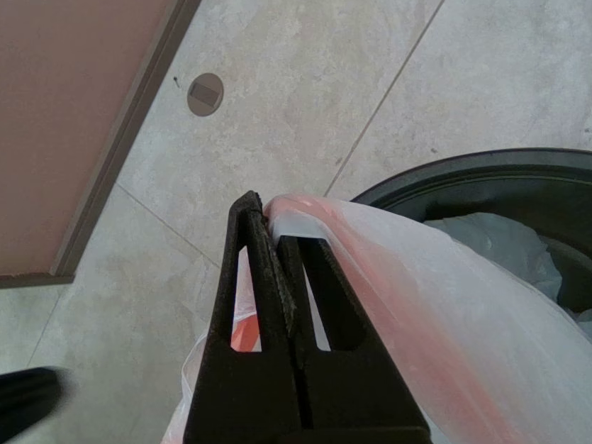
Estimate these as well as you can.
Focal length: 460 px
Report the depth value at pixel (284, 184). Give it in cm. 55.3
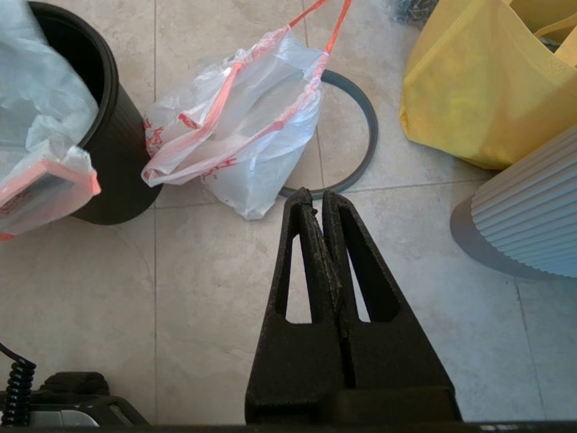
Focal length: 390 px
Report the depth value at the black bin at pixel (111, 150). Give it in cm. 48.8
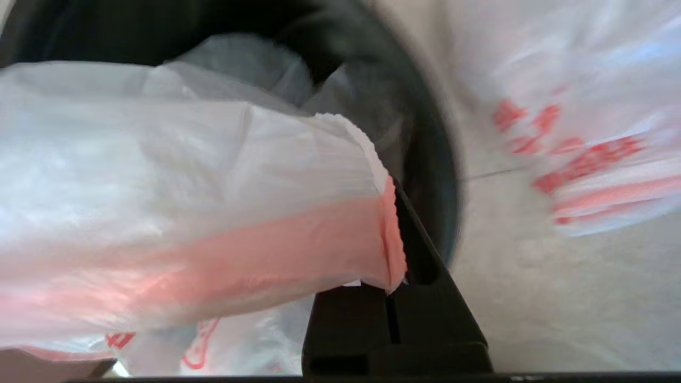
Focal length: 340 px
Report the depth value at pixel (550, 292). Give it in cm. 45.8
